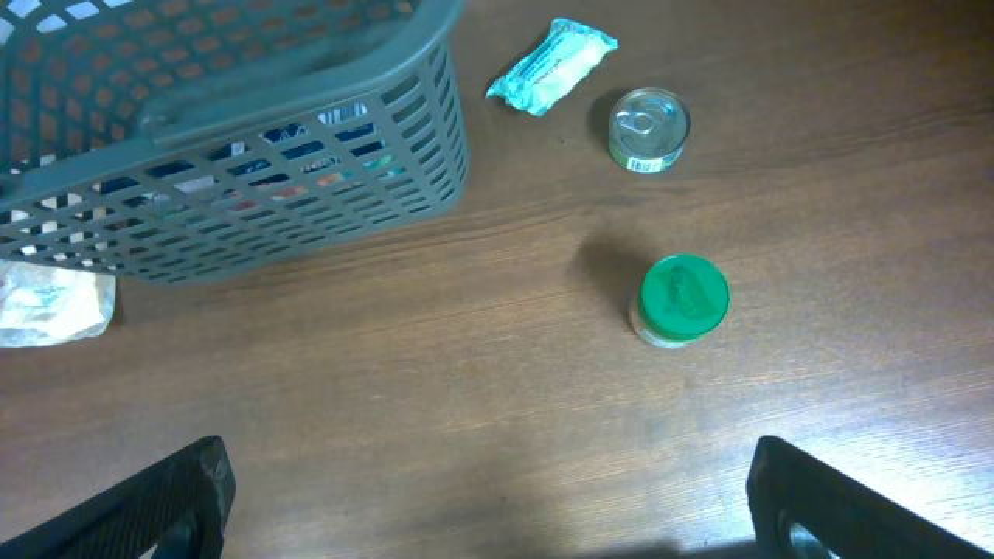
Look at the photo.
To move the green-lidded jar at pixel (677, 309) to the centre of the picture, should it be slid left or right?
left
Which sideways error, left or right from the camera's view, does the gripper have when the green-lidded jar is the reference?
left
Scanning this image left to right, as in English, would you reach the basket at pixel (233, 134) after or before the centre?
before
If this photo were printed across a two-page spread, which page would the basket at pixel (233, 134) be on, right or left?
left
